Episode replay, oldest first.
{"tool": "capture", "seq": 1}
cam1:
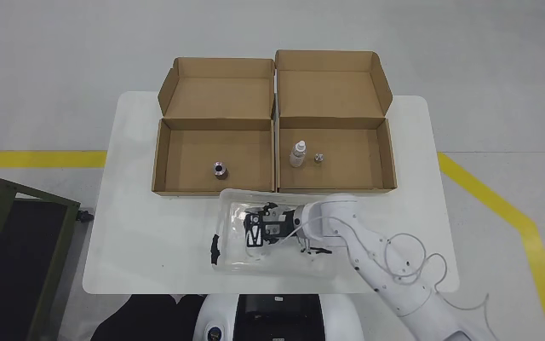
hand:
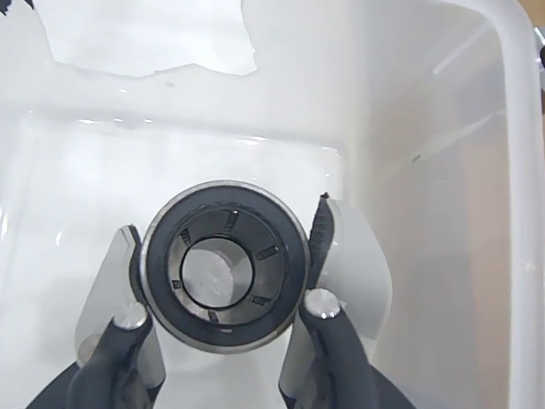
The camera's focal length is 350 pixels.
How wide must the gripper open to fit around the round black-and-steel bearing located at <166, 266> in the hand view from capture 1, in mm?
about 49 millimeters
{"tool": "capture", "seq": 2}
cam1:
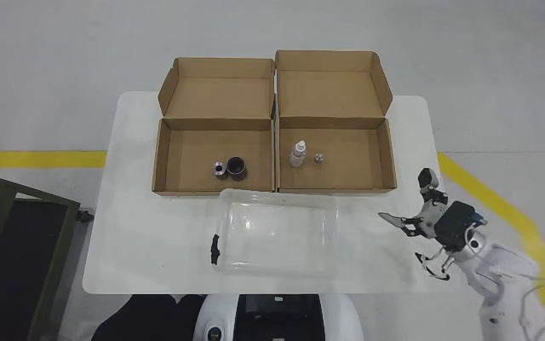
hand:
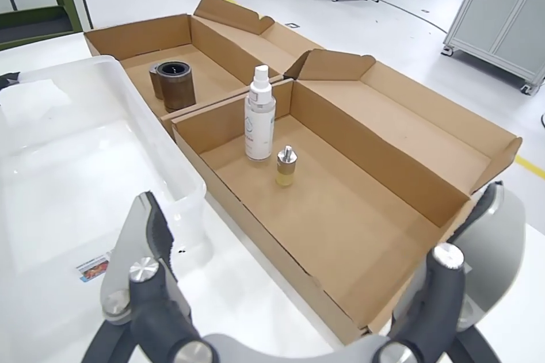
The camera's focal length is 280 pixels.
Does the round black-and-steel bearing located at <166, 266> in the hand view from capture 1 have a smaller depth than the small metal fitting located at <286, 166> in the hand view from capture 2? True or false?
true
